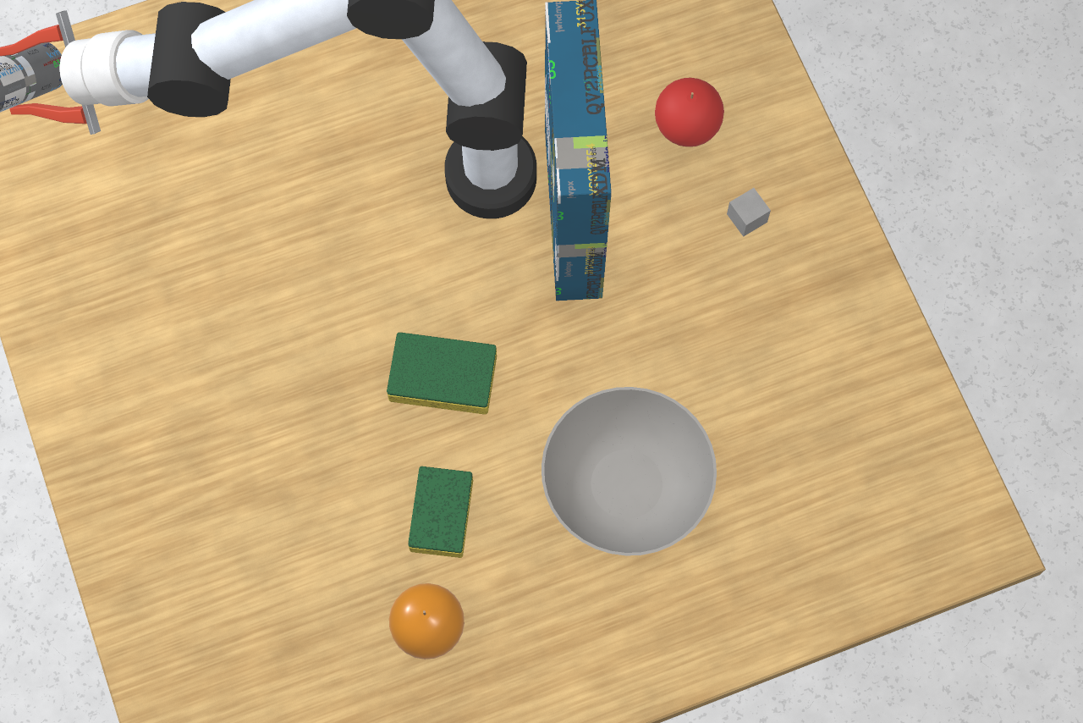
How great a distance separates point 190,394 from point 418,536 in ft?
0.971

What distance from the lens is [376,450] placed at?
2017 millimetres

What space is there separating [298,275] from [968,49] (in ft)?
4.440

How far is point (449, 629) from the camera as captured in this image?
1.894 metres

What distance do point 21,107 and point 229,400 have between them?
369mm

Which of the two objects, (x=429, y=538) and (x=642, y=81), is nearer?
(x=429, y=538)

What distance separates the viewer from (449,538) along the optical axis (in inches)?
77.05

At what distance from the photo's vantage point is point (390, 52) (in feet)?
7.126

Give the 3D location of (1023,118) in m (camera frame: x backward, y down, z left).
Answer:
(-2.946, -0.372, -0.740)

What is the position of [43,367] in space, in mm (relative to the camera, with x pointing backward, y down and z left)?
(-2047, 6, 531)

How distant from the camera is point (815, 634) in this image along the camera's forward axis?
1.953 metres

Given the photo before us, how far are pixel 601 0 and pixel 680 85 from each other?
0.177 metres

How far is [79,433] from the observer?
6.636 feet

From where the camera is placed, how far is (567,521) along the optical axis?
1.949 meters

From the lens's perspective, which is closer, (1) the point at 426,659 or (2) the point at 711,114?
(1) the point at 426,659

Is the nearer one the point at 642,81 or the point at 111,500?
the point at 111,500

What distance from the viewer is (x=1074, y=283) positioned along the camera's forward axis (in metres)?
2.857
